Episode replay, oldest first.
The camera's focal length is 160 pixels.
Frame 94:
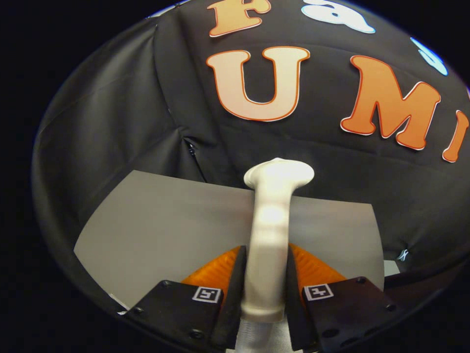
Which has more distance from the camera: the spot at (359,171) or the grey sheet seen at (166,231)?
the spot at (359,171)
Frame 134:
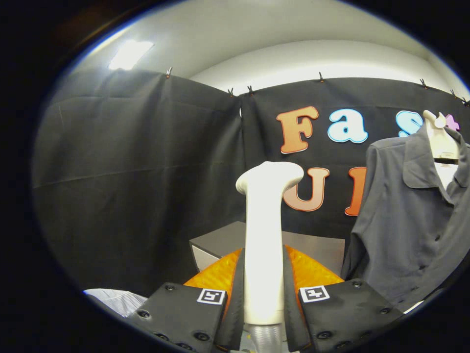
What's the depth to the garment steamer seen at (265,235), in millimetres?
123 millimeters
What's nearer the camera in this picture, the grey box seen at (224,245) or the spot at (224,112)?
the grey box seen at (224,245)
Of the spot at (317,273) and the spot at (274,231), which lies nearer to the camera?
the spot at (317,273)
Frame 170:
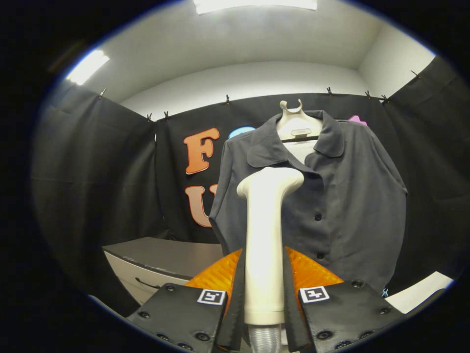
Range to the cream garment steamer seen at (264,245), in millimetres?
114 millimeters
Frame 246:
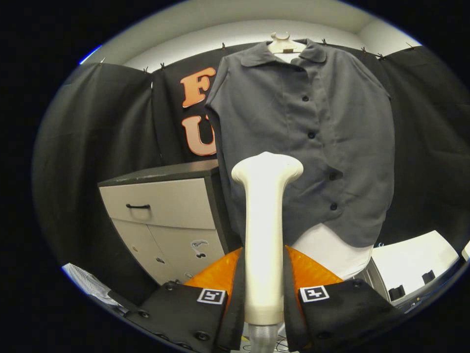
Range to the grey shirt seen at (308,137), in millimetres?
307 millimeters
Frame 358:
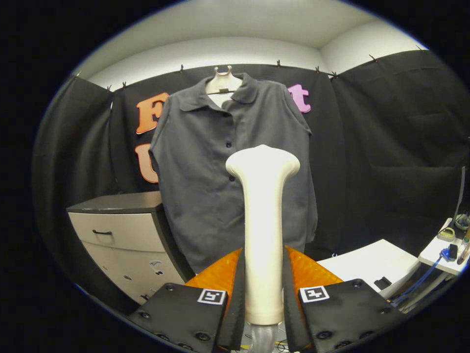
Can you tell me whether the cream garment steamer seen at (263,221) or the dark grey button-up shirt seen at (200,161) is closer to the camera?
the cream garment steamer
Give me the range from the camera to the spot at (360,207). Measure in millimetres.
908 millimeters
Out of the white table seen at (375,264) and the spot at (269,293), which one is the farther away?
the white table seen at (375,264)
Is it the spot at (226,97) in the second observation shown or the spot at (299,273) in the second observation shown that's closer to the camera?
the spot at (299,273) in the second observation shown
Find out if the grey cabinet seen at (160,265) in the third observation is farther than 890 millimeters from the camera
no
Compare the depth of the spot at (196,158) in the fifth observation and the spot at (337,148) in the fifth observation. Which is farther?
the spot at (337,148) in the fifth observation
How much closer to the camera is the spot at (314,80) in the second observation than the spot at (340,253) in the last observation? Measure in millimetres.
182 millimeters
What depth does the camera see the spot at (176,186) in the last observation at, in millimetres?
417 millimeters
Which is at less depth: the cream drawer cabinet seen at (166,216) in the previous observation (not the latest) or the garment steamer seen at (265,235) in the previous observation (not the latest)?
the garment steamer
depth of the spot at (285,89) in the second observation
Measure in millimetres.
1002 millimeters
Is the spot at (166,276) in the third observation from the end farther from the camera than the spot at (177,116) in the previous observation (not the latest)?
no
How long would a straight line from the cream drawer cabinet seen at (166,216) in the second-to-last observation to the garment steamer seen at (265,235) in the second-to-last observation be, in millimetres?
408 millimeters
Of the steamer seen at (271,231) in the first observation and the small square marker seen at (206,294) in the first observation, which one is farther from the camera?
the steamer
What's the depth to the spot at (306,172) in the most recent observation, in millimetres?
391 millimeters
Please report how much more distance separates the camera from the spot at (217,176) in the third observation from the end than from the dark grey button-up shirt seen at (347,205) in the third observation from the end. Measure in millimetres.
805 millimeters
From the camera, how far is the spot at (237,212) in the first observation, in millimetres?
219 millimeters
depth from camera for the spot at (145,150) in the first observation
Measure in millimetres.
612 millimeters
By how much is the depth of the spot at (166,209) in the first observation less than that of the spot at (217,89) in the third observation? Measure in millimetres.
1407 millimeters
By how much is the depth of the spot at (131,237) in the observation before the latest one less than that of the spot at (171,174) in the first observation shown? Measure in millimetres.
184 millimeters
